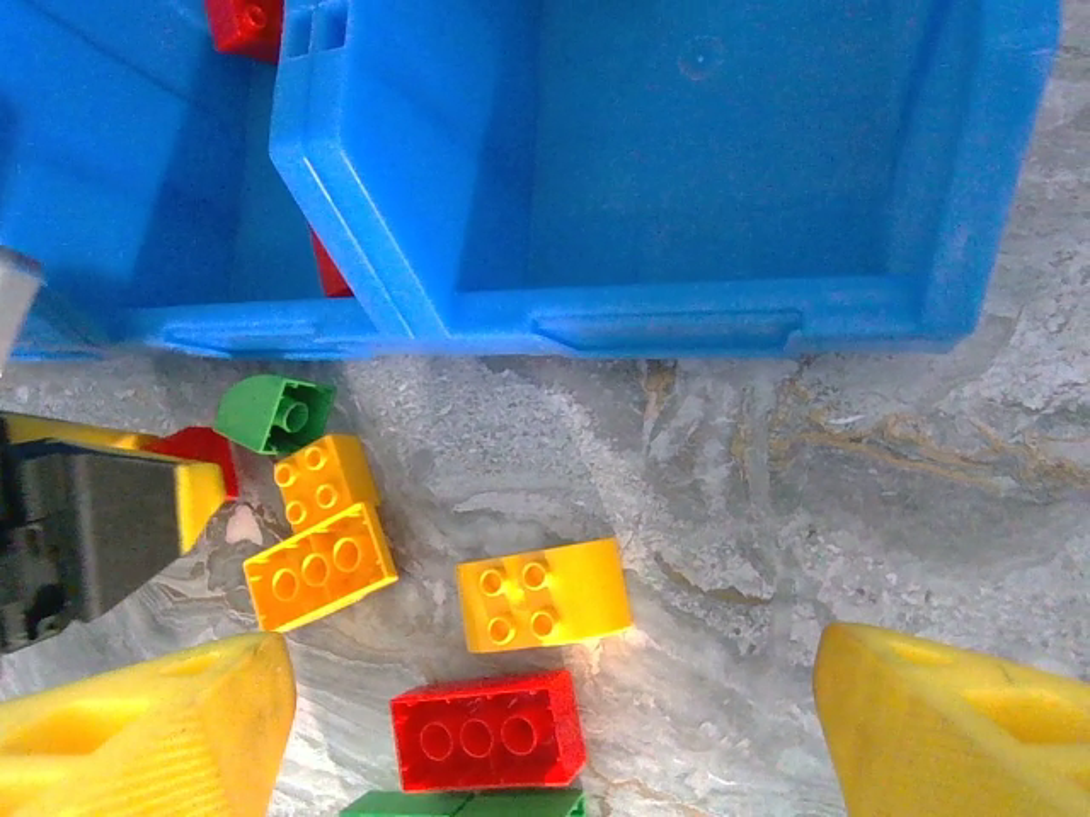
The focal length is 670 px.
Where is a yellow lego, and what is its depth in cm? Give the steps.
Position in the image: (545, 596)
Edge pixels: (463, 613), (625, 584)
Apparent size = sqrt((625 - 463)^2 + (613 - 584)^2) = 165 px
Physical size: about 5.9 cm
Distance = focal length * physical size / apparent size = 670 * 5.9 / 165 = 24.0 cm
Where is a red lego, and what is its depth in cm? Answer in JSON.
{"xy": [489, 731], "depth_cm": 22.4}
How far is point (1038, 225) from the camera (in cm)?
19.9
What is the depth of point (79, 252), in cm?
24.2
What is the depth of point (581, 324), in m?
0.19
